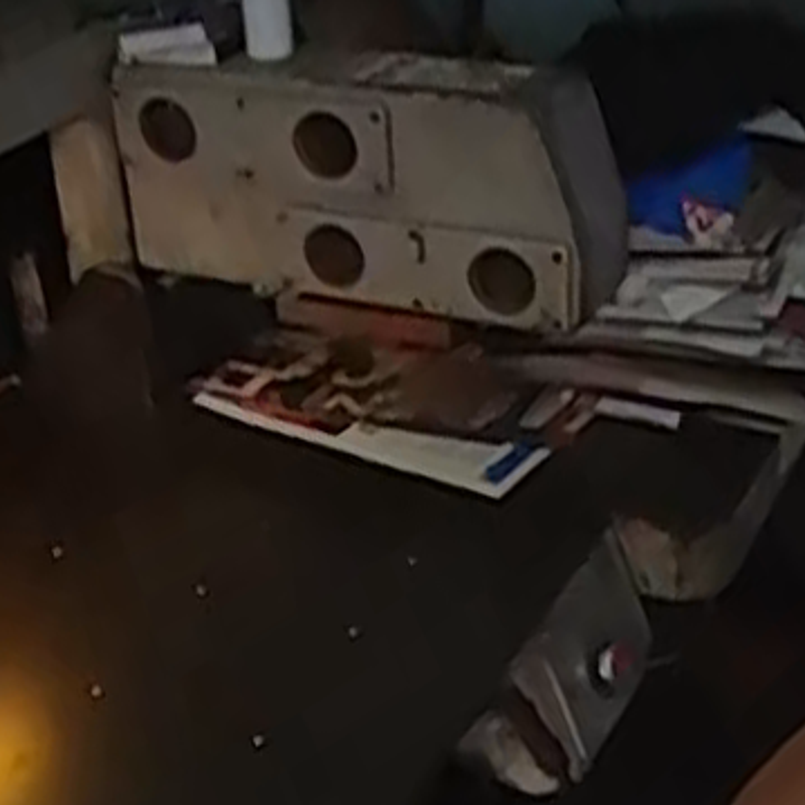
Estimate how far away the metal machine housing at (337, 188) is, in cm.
114.5
